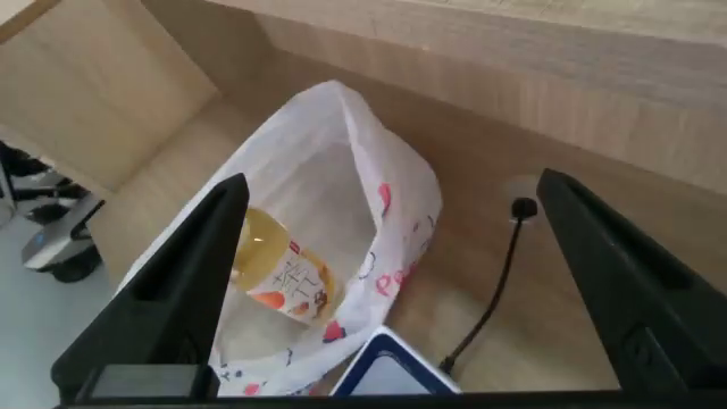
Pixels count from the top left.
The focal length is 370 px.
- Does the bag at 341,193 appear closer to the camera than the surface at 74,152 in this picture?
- yes
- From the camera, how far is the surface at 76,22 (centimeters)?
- about 54.7 centimeters
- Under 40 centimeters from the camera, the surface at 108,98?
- no
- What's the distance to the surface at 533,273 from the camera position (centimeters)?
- about 33.6 centimeters
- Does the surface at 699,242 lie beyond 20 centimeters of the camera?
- yes
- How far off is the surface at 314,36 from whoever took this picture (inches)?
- about 23.6 inches
